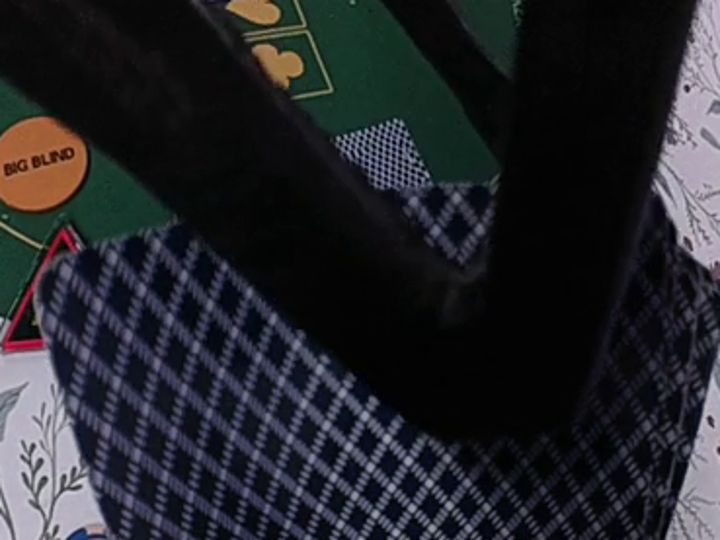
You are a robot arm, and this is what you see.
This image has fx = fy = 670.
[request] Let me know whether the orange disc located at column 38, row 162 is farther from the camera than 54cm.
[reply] no
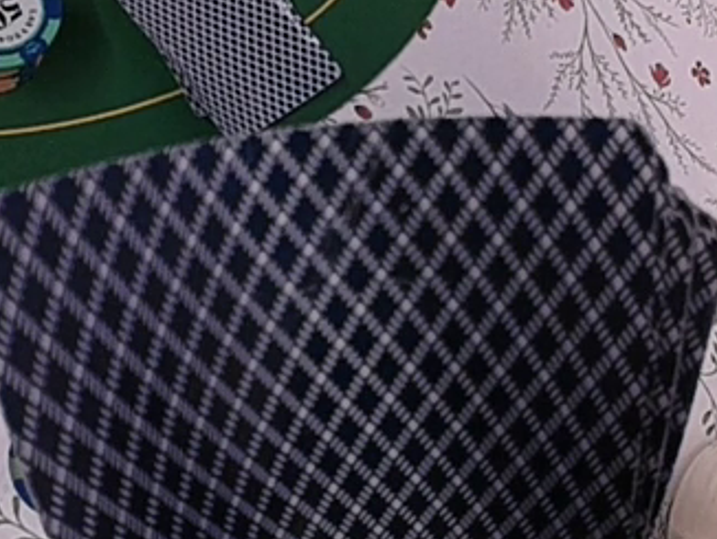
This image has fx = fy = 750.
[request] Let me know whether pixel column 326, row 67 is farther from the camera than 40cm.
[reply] no
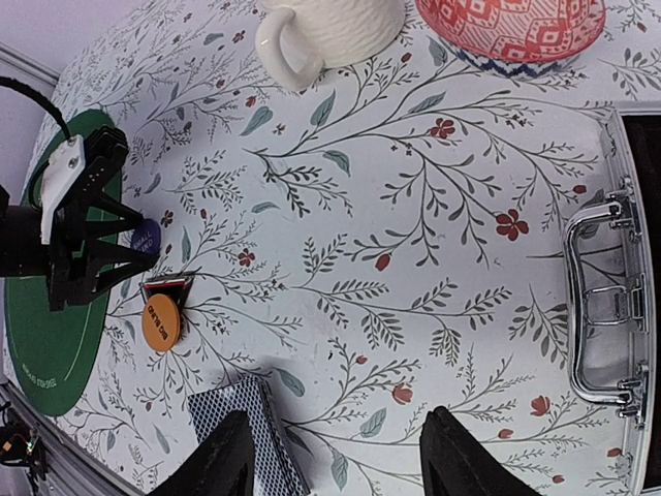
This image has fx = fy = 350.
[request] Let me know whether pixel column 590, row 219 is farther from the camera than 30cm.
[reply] no
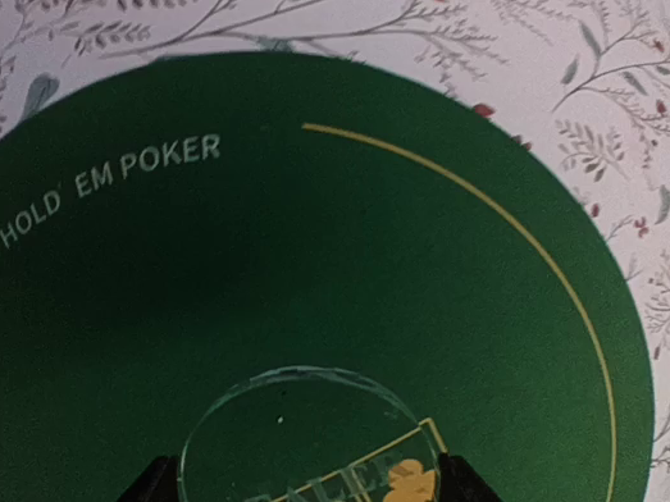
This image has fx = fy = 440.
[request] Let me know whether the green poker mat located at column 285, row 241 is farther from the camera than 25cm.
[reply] no
